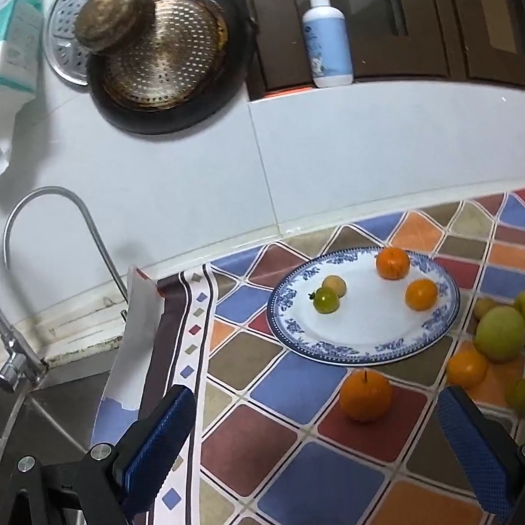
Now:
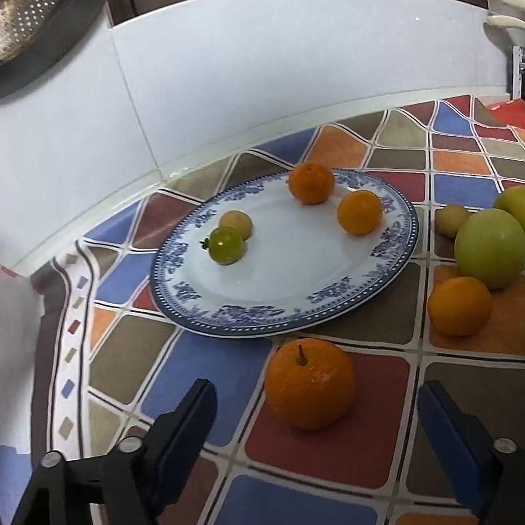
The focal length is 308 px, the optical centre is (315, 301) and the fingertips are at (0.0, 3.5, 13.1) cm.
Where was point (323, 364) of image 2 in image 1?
[376, 385]
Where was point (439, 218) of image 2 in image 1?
[476, 305]
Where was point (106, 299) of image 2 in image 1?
[226, 316]
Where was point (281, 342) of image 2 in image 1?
[353, 371]
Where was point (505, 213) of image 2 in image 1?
[514, 311]
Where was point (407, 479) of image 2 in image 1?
[407, 462]
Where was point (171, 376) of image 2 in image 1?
[275, 379]
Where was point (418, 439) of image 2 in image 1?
[419, 441]
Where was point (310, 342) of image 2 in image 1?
[371, 372]
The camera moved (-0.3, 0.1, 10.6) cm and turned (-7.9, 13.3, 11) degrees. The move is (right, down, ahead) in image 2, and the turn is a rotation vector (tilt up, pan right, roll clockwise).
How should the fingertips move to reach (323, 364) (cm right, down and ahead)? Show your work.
Match in image 1: (376, 385)
Lens distortion: too large to triangulate
Depth ≈ 12.4 cm
Right of the camera = (x - centre x) * depth / focal length = (323 - 315) * 12.4 / 308 = 0.3 cm
Down from the camera = (y - centre y) * depth / focal length = (364 - 301) * 12.4 / 308 = 2.5 cm
From the fingertips = (right, down, depth) - fingertips = (0.3, 2.5, 12.4) - (0.0, 3.5, 13.1) = (0.3, -1.0, -0.7) cm
Between the fingers? maybe
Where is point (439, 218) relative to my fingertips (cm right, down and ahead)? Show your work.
Match in image 1: (476, 305)
Lens distortion: too large to triangulate
Depth ≈ 21.3 cm
Right of the camera ≈ 9.3 cm
Down from the camera ≈ -6.3 cm
From the fingertips = (right, down, depth) - fingertips = (9.3, -6.3, 21.3) - (0.0, 3.5, 13.1) = (9.3, -9.8, 8.2) cm
Between the fingers? no
